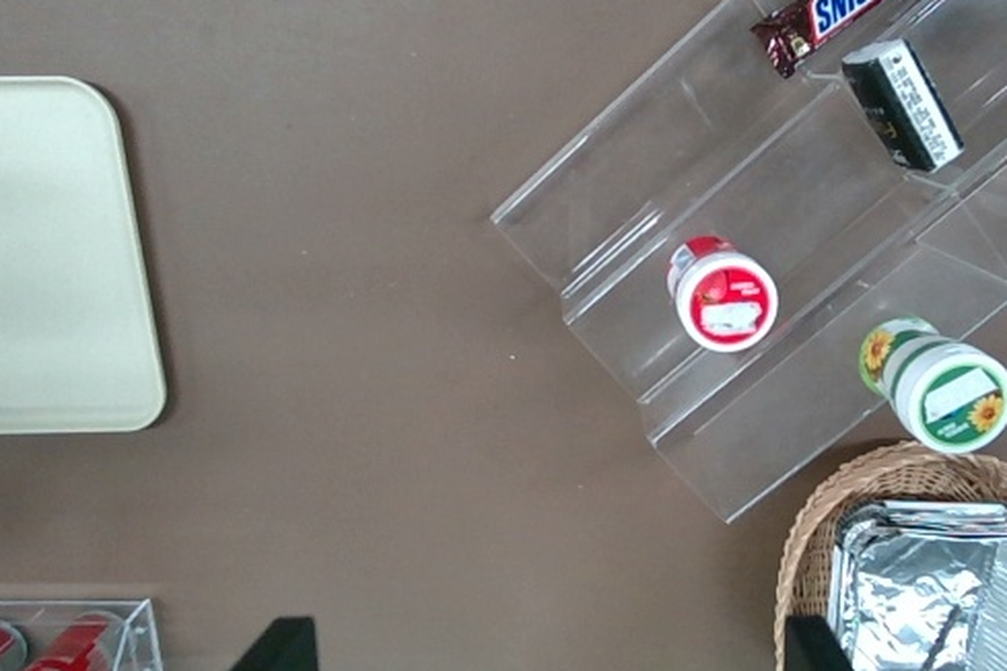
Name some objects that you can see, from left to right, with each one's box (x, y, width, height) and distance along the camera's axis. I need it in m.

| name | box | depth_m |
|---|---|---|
| white red plastic cup | [667, 235, 111, 117] | 0.397 |
| chocolate candy bar | [842, 39, 122, 132] | 0.430 |

